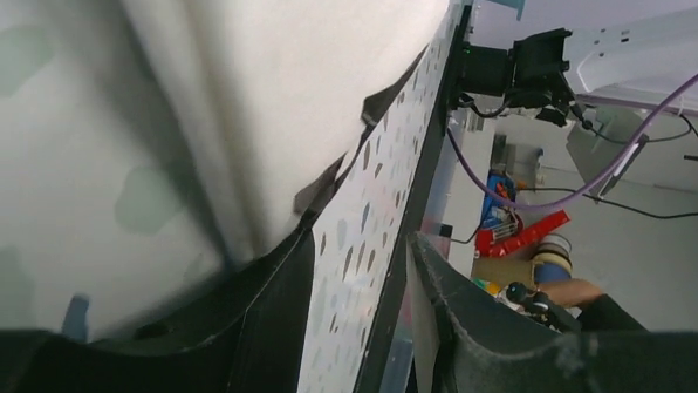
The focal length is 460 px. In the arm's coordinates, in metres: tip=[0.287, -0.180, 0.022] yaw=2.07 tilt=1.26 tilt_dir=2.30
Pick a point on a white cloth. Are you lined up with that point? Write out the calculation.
White cloth: at (235, 19)
Spot straight below the gripper: (296, 223)
Offset right in the picture ≈ -0.029 m
Offset up in the picture ≈ 0.079 m
Picture right, in the arm's axes = (cos(yaw), sin(yaw)) = (cos(2.07), sin(2.07)) = (-0.479, 0.878)
Picture up, in the arm's axes = (-sin(yaw), cos(yaw)) = (-0.878, -0.479)
Move = offset right · picture right + offset up · picture up = -0.029 · (-0.479, 0.878) + 0.079 · (-0.878, -0.479) = (-0.055, -0.063) m
New position = tip + move = (0.287, -0.180) + (-0.055, -0.063) = (0.232, -0.243) m
Distance to move = √((-0.055)² + (-0.063)²) = 0.084 m
Lined up (within 0.02 m)? 0.084 ≥ 0.02, so no
